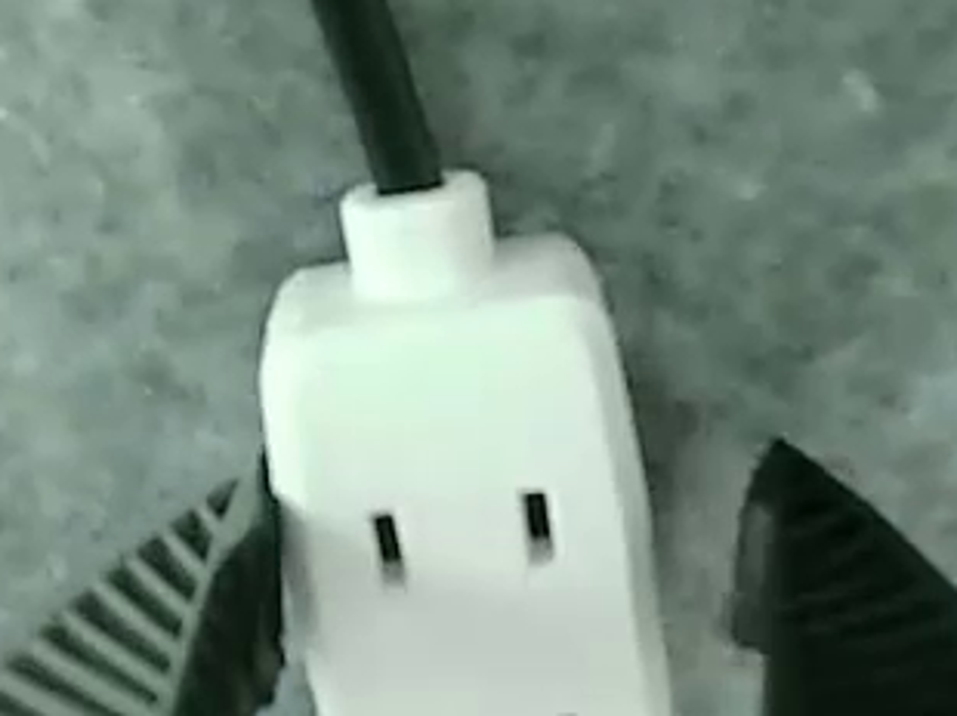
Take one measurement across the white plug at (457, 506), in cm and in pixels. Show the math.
Actual span ~ 2.9 cm
Opposite edges: (286, 528), (644, 484)
Span in pixels = sqrt((644 - 286)**2 + (528 - 484)**2) = 361 px
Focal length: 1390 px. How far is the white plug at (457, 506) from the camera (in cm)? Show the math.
Depth = focal length * actual span / span in pixels = 1390 * 2.9 / 361 = 11.2 cm
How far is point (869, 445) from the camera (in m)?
0.132
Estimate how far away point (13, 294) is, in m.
0.129
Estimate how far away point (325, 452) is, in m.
0.112
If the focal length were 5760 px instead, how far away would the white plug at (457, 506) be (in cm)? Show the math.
Depth = focal length * actual span / span in pixels = 5760 * 2.9 / 361 = 46.3 cm
